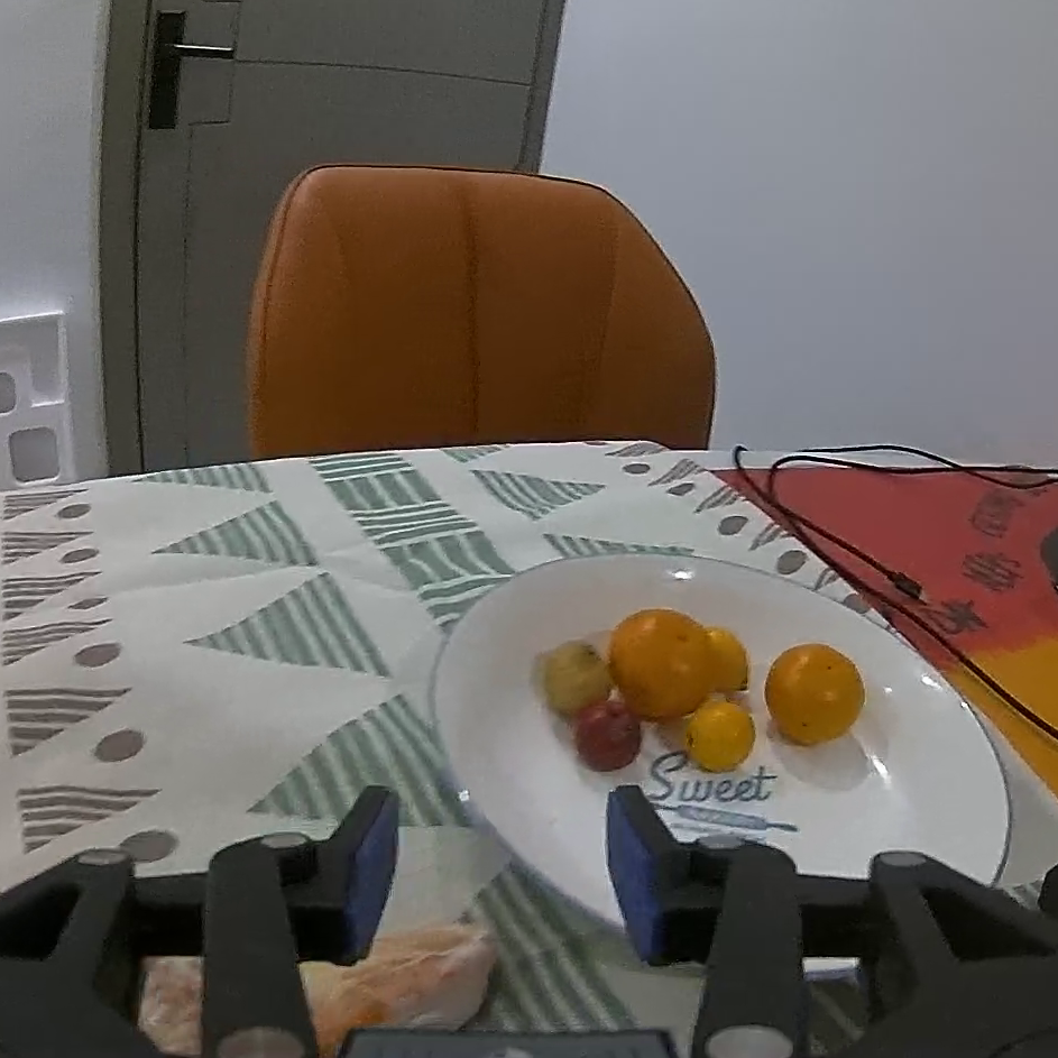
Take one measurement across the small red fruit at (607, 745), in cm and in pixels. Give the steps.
Actual span ≈ 2.5 cm
Opposite edges: (607, 699), (607, 771)
Span in the image = 771 − 699 = 72 px
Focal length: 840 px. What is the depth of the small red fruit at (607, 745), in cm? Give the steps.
Depth = focal length × actual span ÷ span in the image = 840 × 2.5 ÷ 72 = 29.2 cm
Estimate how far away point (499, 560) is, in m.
0.40
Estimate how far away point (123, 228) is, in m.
1.31
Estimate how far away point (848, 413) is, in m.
1.01
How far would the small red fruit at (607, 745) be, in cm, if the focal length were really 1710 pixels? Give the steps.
Depth = focal length × actual span ÷ span in the image = 1710 × 2.5 ÷ 72 = 59.4 cm
